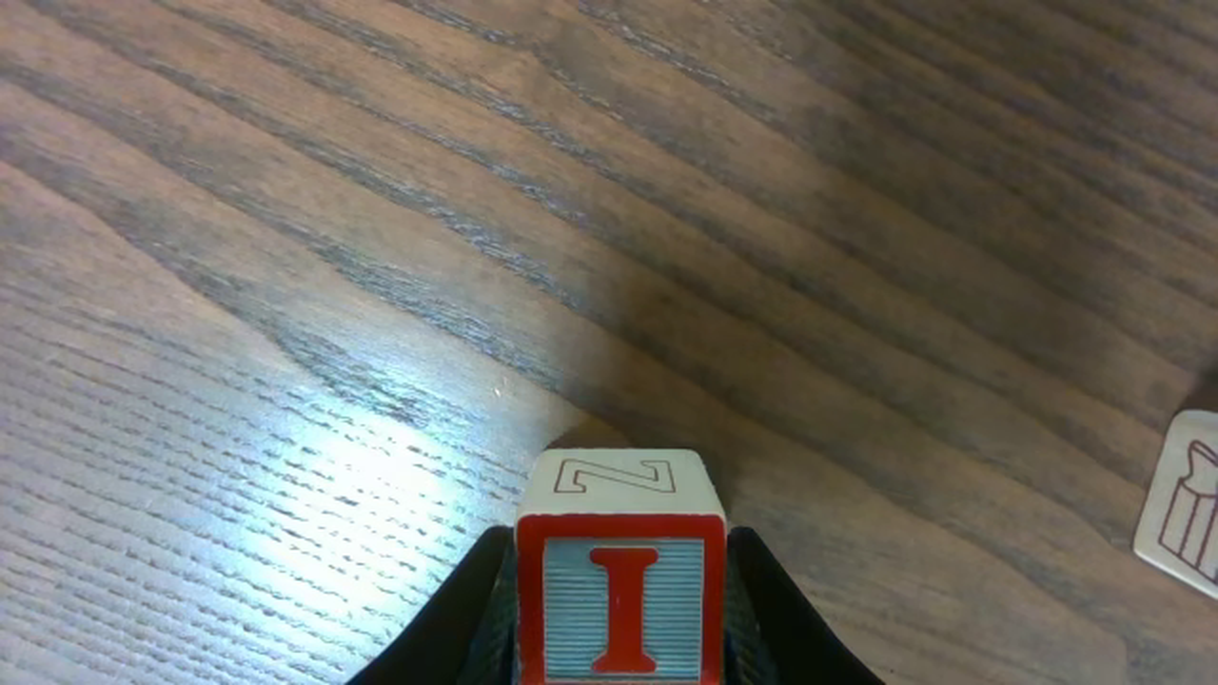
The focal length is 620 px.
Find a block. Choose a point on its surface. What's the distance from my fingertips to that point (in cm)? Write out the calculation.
Where the fingertips would meet: at (607, 562), depth ≈ 9.5 cm
Block: at (619, 516), depth ≈ 8.3 cm
Forward = object depth − fingertip depth = 8.3 − 9.5 = -1.2 cm
Right of the fingertips ≈ 0.2 cm
Down from the fingertips ≈ -1.0 cm
Straight-line distance = √(forward² + right² + down²) = √((-1.2)² + 0.2² + (-1.0)²) = 1.6 cm
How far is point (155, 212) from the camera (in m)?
0.11
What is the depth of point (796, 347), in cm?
11.4
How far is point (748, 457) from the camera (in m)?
0.12
